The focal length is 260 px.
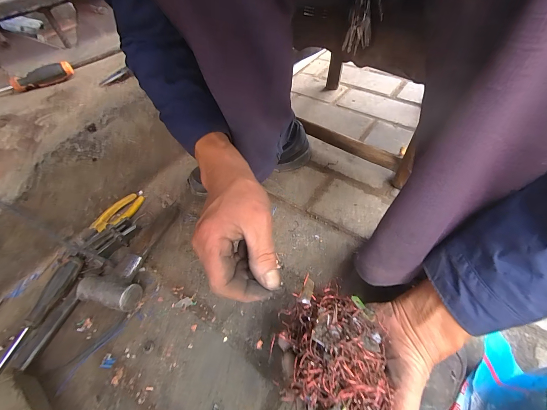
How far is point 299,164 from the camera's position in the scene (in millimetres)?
583

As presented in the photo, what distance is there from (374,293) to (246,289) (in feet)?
0.847

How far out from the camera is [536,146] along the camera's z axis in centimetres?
17.4

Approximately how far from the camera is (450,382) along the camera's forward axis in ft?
0.978

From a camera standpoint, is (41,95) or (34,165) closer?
(34,165)

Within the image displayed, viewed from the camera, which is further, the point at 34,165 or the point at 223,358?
the point at 34,165

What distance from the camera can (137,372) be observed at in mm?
359

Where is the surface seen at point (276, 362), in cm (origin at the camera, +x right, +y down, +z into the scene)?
(0.4, 21.0, 35.4)

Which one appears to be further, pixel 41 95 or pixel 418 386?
pixel 41 95

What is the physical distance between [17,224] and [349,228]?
55.7cm

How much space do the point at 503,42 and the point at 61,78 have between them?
69.1cm

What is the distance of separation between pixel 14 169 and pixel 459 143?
56.9 cm

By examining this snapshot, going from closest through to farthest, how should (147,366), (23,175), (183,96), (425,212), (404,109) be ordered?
1. (425,212)
2. (183,96)
3. (147,366)
4. (23,175)
5. (404,109)

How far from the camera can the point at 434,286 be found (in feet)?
0.796

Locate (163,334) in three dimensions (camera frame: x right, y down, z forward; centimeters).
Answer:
(-16.1, 18.9, 38.8)

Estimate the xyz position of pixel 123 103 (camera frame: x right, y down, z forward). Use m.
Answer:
(-0.278, -0.190, 0.492)

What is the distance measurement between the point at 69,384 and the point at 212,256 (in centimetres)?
32.3

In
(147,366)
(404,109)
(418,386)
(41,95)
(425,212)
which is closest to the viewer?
(425,212)

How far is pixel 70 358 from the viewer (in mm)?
374

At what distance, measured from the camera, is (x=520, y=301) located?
198 mm

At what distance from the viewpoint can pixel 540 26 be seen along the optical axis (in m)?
0.115

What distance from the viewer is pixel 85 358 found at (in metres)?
0.371

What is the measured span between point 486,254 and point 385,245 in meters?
0.075
